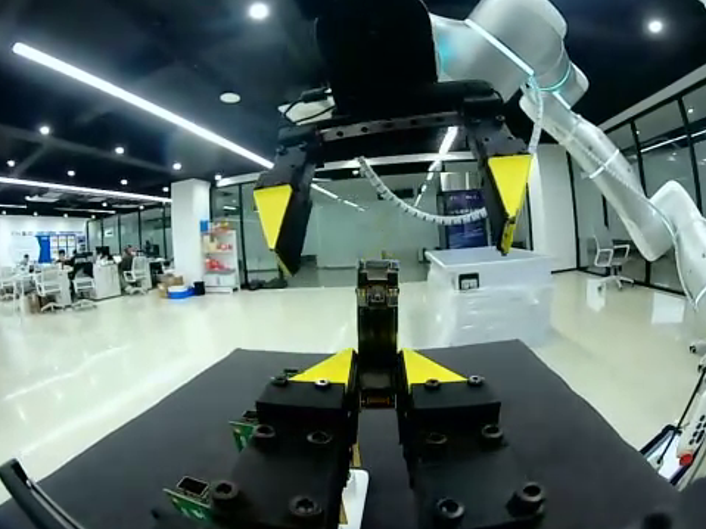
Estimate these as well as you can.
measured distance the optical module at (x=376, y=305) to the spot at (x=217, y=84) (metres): 3.47
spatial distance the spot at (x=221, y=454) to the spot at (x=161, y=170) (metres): 6.16
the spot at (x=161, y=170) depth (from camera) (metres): 4.96
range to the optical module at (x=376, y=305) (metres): 0.10
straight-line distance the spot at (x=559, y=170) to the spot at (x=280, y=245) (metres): 5.92
